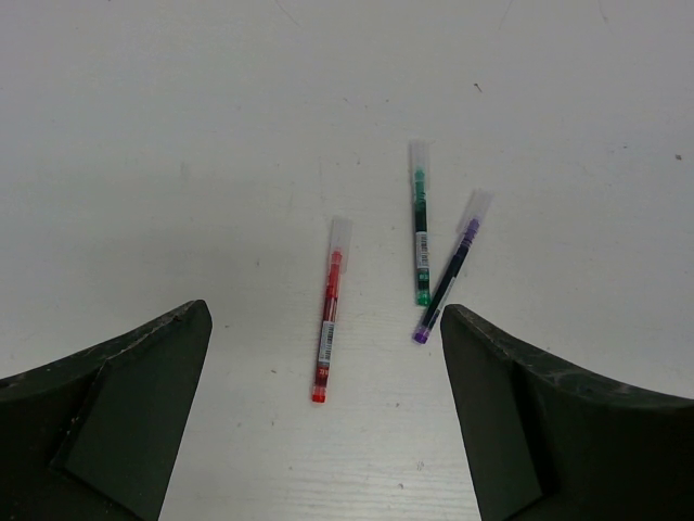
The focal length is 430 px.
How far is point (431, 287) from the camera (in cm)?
34.0
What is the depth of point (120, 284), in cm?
31.1
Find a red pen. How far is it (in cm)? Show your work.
Position in the image: (341, 232)
Endpoints: (321, 401), (342, 218)
Apparent size = √((342 − 321)² + (401 − 218)²) = 184 px
Real size ≈ 14.2 cm
Depth = focal length × real size / apparent size = 430 × 14.2 / 184 = 33.2 cm
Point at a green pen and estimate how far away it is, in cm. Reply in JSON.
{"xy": [418, 147], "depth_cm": 36.9}
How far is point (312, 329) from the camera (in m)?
0.321
